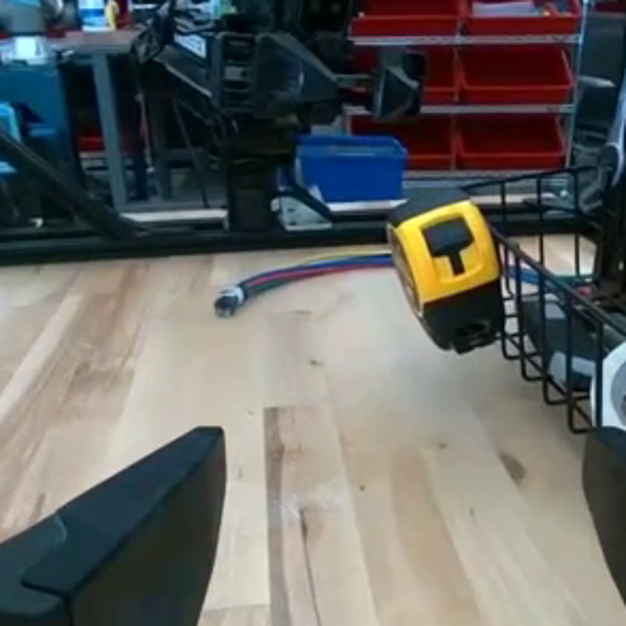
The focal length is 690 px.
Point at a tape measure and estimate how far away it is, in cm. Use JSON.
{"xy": [446, 256], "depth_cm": 38.3}
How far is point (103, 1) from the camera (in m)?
2.397
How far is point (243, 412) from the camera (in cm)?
44.1
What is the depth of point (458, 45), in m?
3.514
